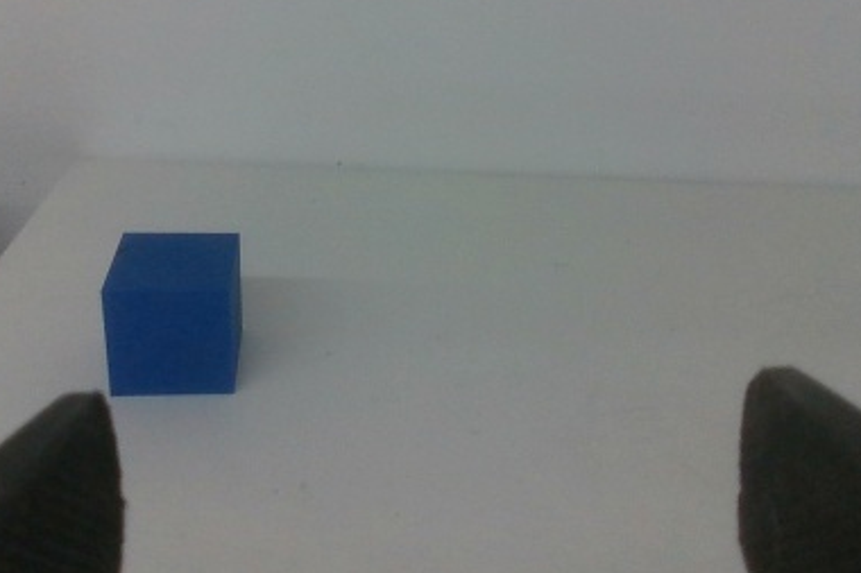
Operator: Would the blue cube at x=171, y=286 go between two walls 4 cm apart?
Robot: no
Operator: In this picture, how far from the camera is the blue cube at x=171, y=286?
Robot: around 41.8 cm
